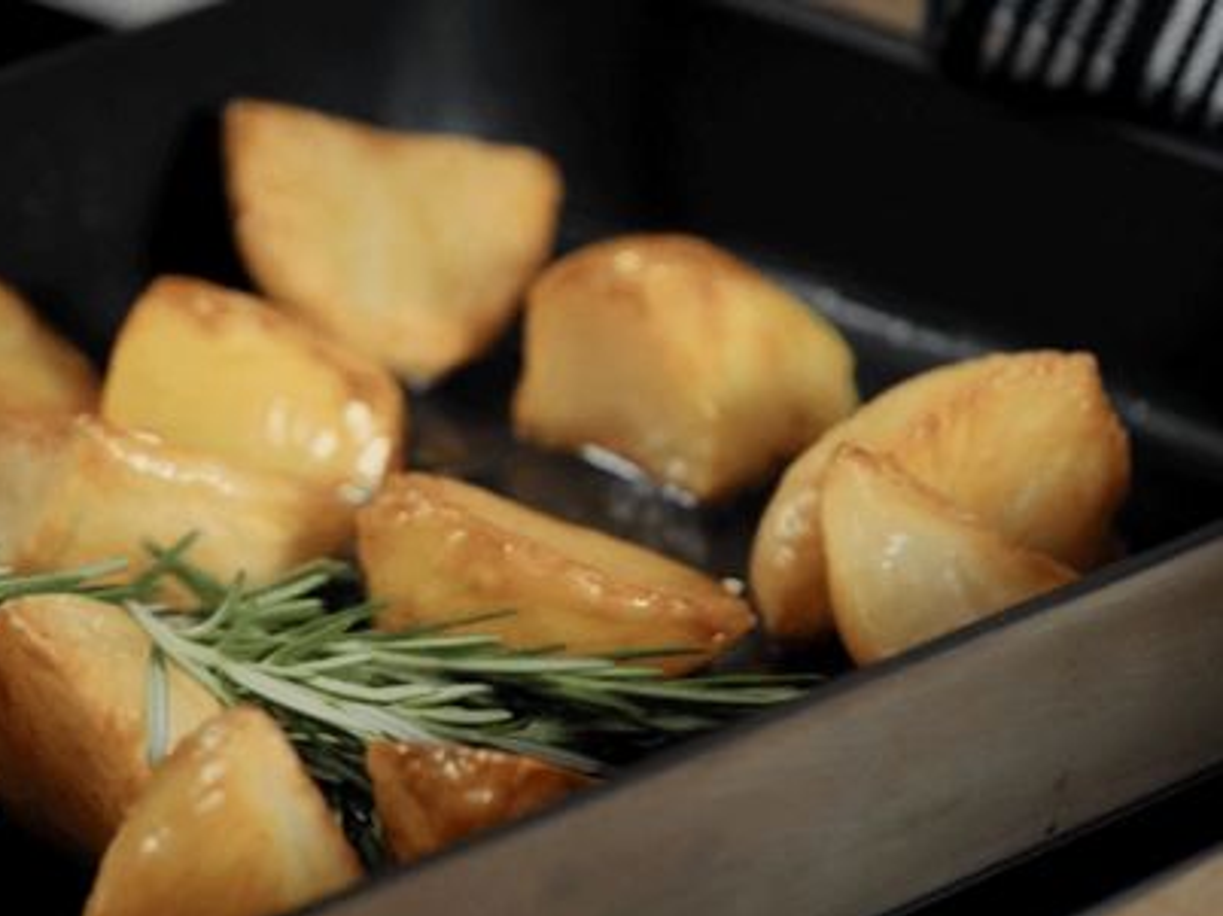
The distance between the camera and the spot at (1133, 114) comes out to 79.0 centimetres.
Of the spot at (1032, 768) and the spot at (609, 153), the camera is farther from the spot at (609, 153).
Checking the golden brown potato seen at (536, 576) against the spot at (28, 144), the farther from the camera turns out to be the spot at (28, 144).
The rosemary sprig seen at (202, 637) is at a depth of 65.8 centimetres.
